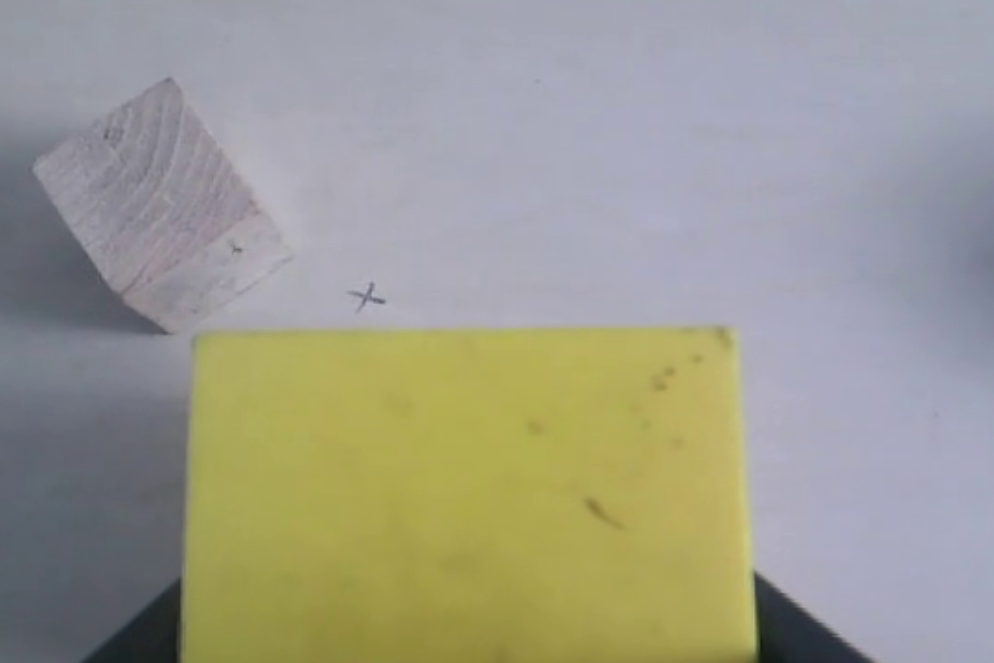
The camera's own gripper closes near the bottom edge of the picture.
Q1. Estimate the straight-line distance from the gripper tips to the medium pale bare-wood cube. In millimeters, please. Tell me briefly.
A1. About 128 mm straight-line.

